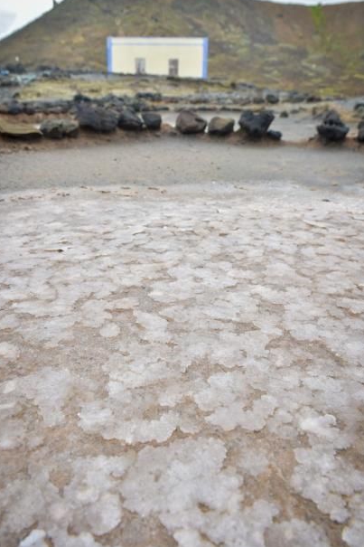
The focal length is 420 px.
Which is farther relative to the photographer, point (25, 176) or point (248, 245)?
point (25, 176)

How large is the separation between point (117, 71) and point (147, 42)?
3196 mm

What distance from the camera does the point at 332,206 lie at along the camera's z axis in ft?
13.9

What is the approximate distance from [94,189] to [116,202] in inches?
33.2

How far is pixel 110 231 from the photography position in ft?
10.5

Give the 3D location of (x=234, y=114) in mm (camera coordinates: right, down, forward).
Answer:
(1859, -5647, 14740)

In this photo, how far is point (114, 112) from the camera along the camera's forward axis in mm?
8779

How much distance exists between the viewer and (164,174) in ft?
19.4

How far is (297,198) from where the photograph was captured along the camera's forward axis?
462 cm

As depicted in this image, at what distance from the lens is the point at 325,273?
2.54 meters

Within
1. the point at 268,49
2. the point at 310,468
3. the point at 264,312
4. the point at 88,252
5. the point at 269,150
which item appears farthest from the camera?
the point at 268,49

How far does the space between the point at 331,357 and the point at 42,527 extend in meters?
1.21

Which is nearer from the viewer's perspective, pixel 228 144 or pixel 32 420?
pixel 32 420

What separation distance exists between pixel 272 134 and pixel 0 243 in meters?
7.07

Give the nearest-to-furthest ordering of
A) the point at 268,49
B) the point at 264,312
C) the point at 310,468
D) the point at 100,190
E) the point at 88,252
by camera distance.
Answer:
the point at 310,468 < the point at 264,312 < the point at 88,252 < the point at 100,190 < the point at 268,49

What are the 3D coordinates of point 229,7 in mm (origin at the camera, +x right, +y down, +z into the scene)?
(6406, -35537, 55122)

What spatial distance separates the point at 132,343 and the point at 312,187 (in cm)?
417

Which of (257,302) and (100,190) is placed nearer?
(257,302)

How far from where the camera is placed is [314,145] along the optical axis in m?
8.53

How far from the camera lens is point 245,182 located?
553cm

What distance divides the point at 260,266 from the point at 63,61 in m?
41.9

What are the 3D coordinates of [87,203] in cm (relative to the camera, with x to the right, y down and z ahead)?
(-93, -68, 407)

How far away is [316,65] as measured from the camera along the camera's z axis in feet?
133
